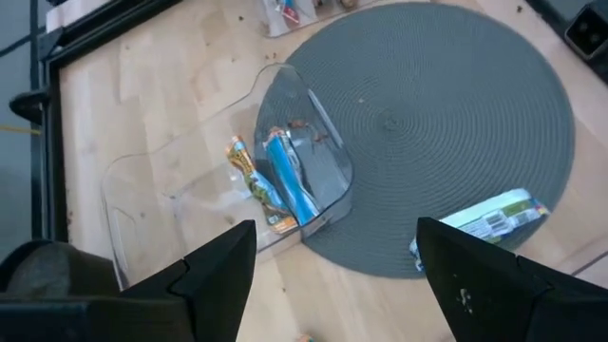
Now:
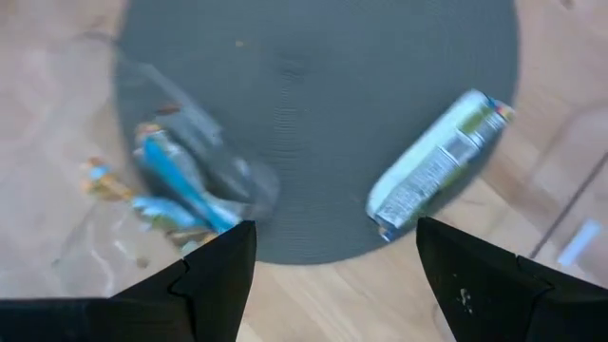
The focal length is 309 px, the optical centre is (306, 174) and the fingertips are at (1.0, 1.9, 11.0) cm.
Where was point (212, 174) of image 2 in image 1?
[306, 177]
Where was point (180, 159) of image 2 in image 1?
[293, 158]
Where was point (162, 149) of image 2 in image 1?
[284, 147]
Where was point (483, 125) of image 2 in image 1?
[522, 215]
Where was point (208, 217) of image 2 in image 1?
[294, 205]
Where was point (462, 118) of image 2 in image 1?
[508, 204]
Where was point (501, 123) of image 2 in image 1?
[536, 218]
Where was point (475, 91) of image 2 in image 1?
[524, 190]
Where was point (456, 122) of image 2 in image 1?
[502, 205]
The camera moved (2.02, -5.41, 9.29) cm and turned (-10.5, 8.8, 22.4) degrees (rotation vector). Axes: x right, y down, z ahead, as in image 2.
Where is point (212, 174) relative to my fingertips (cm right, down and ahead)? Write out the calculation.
Same point in image 1: (306, 177)
Lens distortion: small
With the camera's turn undone = (306, 177) rotated by (10.5, -8.8, -22.4) degrees = (249, 130)
Parallax in y = 130 − 174 = -44 px
Pixels from centre = 130 − 174 = -44 px
Depth = (focal length × move down − pixels from centre × move ahead) ÷ parallax = (309 × (-5.41) − (-44) × 9.29) ÷ (-44) = (-1671.69 − (-408.76)) ÷ (-44) = -1262.93 ÷ (-44) = 28.7 cm
Right of the camera = (x − centre x) × depth ÷ focal length = (212 − 306) × 28.7 ÷ 309 = -8.7 cm
Down from the camera = (y − centre y) × depth ÷ focal length = (174 − 174) × 28.7 ÷ 309 = 0.0 cm
Offset = (right, down, depth) − fingertips = (-8.7, 0.0, 28.7) − (1.0, 1.9, 11.0) = (-9.7, -1.9, 17.7) cm
Is that point where the fingertips would close? no
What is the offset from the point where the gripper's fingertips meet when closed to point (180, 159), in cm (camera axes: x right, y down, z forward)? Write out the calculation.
Same point in image 1: (293, 158)
Lens distortion: small
With the camera's turn undone = (293, 158) rotated by (10.5, -8.8, -22.4) degrees = (228, 116)
Parallax in x = 228 − 180 = 48 px
Pixels from centre = 228 − 306 = -78 px
Depth = (focal length × move right − pixels from centre × move ahead) ÷ parallax = (309 × 2.02 − (-78) × 9.29) ÷ 48 = (624.18 − (-724.62)) ÷ 48 = 1348.8 ÷ 48 = 28.1 cm
Right of the camera = (x − centre x) × depth ÷ focal length = (180 − 306) × 28.1 ÷ 309 = -11.5 cm
Down from the camera = (y − centre y) × depth ÷ focal length = (159 − 174) × 28.1 ÷ 309 = -1.4 cm
Offset = (right, down, depth) − fingertips = (-11.5, -1.4, 28.1) − (1.0, 1.9, 11.0) = (-12.5, -3.3, 17.1) cm
Is that point where the fingertips would close? no
